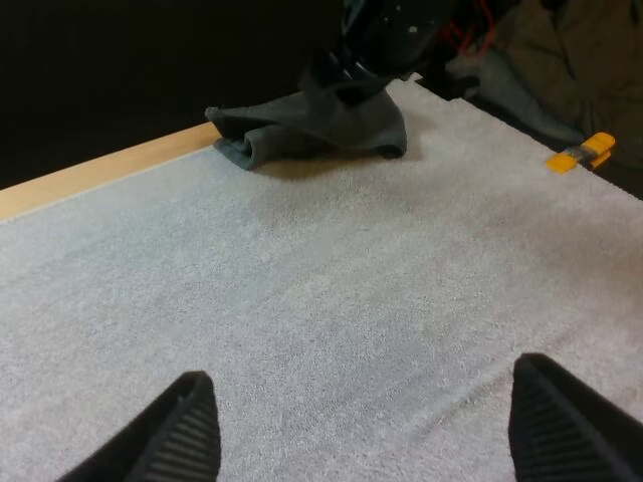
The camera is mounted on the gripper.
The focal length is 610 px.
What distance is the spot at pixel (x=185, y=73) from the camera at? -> 785 mm
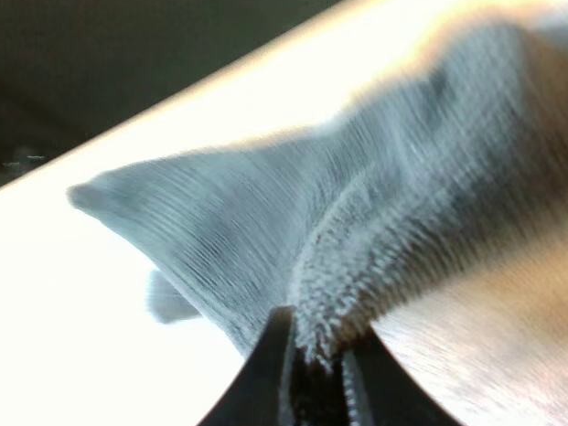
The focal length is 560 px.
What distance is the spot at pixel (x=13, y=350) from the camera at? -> 303 mm
